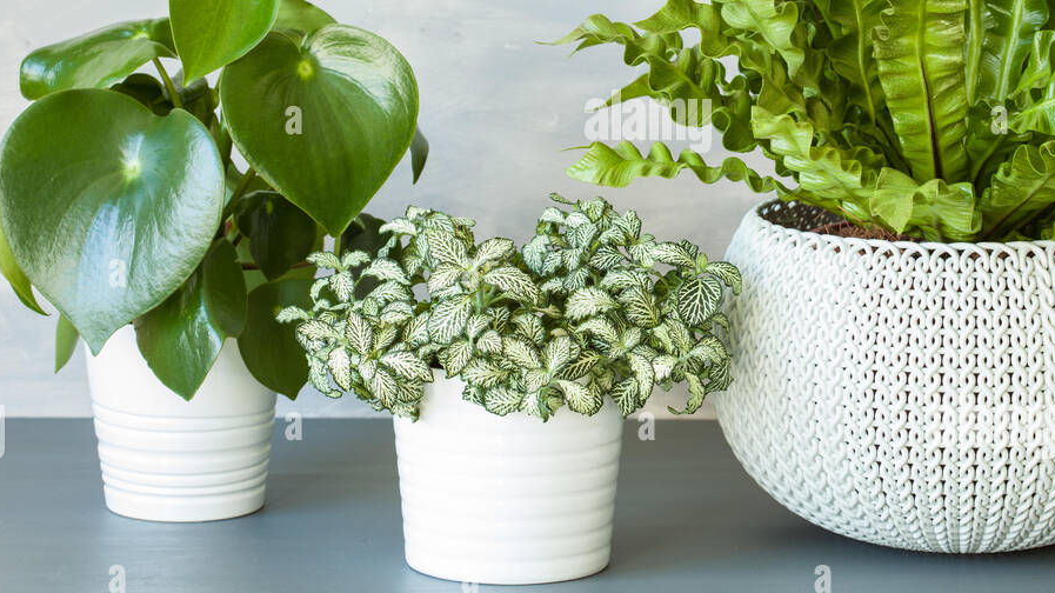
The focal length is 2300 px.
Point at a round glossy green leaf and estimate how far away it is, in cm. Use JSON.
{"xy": [106, 204], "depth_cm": 128.1}
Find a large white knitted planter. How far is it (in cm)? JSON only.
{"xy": [963, 378], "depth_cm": 124.6}
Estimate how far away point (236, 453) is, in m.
1.399
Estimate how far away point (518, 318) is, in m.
1.261
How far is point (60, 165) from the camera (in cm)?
127.9
